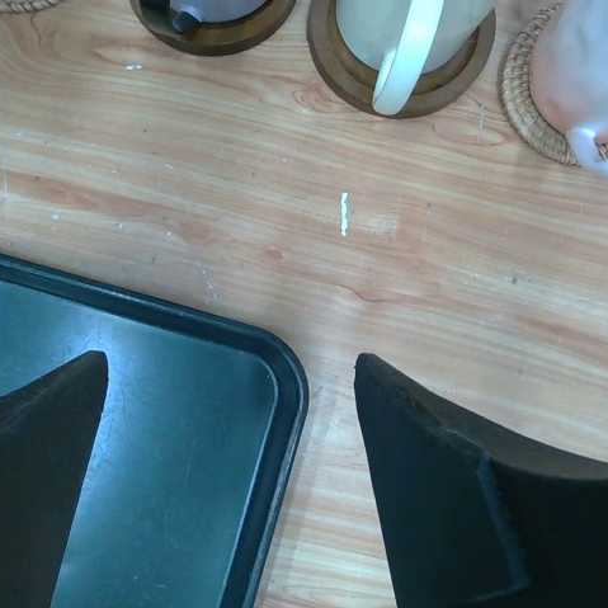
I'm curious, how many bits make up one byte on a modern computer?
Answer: Eight bits
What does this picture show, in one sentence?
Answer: It shows a wooden-looking tabletop with a dark tray, several cup-like vessels on round coasters along the top, and two dark gripper fingers in the foreground.
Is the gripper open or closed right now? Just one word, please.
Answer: Open
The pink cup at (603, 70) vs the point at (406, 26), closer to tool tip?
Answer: The point at (406, 26).
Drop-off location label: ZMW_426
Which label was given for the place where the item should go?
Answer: ZMW_426
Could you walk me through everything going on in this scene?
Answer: A light wood-grain surface with a few pale marks and scuffs fills most of the view, with a dark green tray with a raised rim at the lower left. Along the top edge are partly visible cups or similar vessels resting on round brown wooden coasters and a woven mat. Two dark gripper fingers reach in from the bottom of the picture.
